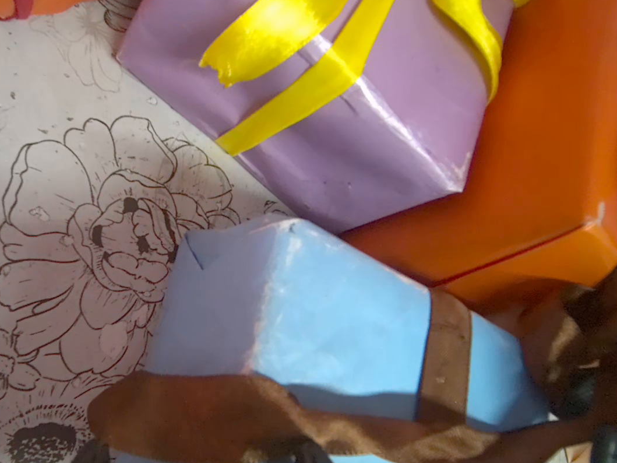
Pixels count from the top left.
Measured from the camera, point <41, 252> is 131 millimetres away.
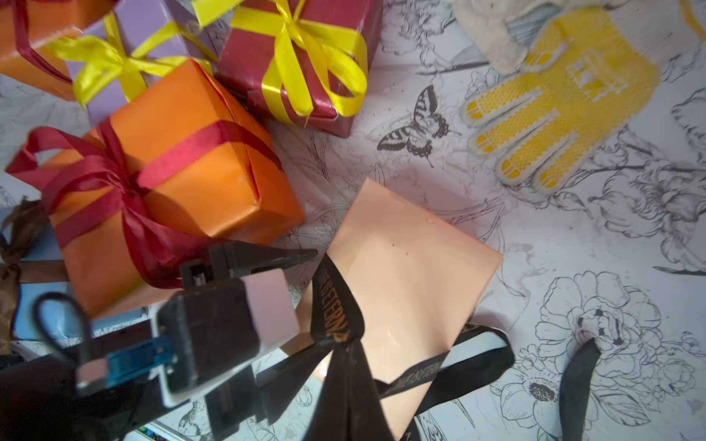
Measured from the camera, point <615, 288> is 244 millimetres away.
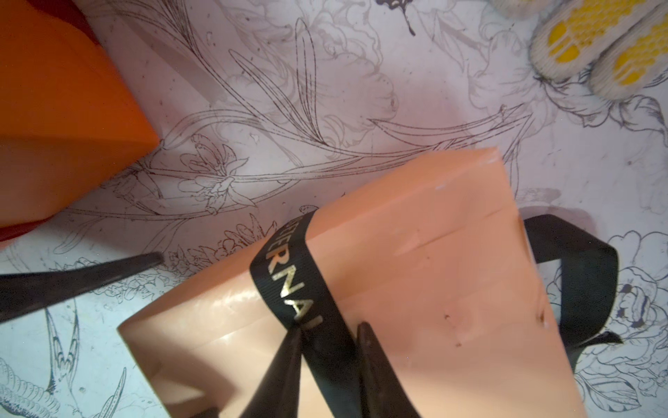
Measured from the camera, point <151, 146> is 135 millimetres away.
